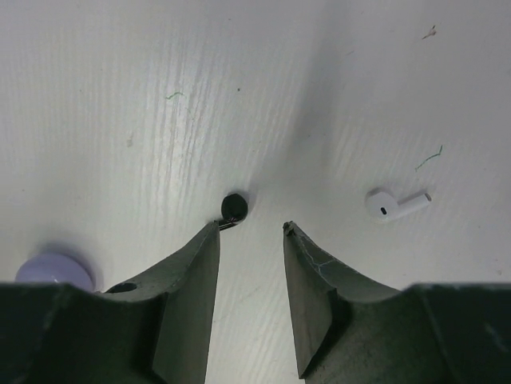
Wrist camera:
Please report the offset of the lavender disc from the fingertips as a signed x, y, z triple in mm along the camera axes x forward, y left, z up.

(44, 126, -32)

